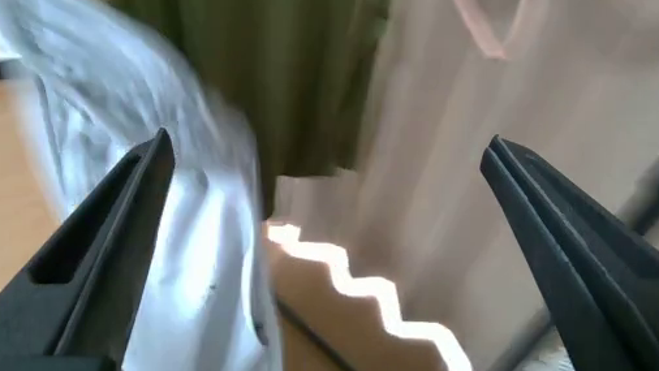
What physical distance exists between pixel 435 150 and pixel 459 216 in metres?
0.149

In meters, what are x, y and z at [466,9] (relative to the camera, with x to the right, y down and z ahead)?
(0.199, -0.256, 0.613)

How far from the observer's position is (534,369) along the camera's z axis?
2.166ft

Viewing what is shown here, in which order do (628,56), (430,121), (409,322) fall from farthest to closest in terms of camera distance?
(409,322)
(430,121)
(628,56)

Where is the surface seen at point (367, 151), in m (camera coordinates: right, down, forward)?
(0.077, -0.070, 0.869)

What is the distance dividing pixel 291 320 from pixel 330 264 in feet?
0.611

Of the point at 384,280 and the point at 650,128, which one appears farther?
the point at 384,280

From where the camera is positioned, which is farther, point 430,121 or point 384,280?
point 384,280

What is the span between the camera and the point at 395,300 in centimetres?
107.9

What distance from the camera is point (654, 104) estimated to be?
0.562m

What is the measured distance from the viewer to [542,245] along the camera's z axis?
5.16 inches

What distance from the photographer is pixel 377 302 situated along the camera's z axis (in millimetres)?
1060

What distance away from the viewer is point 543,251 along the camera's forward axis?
0.429 ft

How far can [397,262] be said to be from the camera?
3.302 feet

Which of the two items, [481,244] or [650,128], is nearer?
[650,128]

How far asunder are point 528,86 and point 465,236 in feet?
1.090

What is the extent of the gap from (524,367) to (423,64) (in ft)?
1.646

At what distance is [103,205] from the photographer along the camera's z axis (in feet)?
0.382

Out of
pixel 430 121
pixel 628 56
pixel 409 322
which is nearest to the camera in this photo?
pixel 628 56

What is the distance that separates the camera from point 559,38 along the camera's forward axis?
57.4 cm

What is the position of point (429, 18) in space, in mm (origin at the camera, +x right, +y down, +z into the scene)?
(153, -258, 650)

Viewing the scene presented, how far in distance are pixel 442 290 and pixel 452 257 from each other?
117 millimetres

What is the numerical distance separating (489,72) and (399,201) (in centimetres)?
33.7
